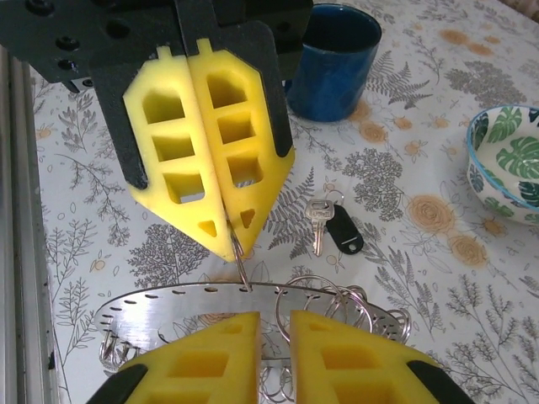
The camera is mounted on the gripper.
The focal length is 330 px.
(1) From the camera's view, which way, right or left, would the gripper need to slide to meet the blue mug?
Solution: right
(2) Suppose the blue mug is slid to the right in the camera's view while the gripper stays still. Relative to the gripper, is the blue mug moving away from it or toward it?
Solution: away from it
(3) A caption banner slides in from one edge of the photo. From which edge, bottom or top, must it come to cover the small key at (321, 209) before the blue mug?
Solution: bottom
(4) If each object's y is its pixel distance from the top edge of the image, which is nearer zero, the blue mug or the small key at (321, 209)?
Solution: the blue mug
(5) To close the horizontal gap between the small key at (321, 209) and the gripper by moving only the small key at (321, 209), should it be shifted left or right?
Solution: left
